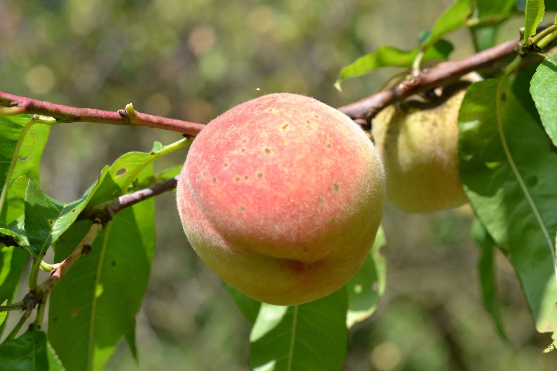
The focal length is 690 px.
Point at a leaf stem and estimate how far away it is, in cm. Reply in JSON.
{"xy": [40, 311], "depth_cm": 21.7}
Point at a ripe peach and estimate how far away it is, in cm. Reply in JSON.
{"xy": [282, 198], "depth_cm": 19.7}
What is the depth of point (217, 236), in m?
0.208
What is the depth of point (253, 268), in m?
0.209
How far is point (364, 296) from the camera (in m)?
0.305
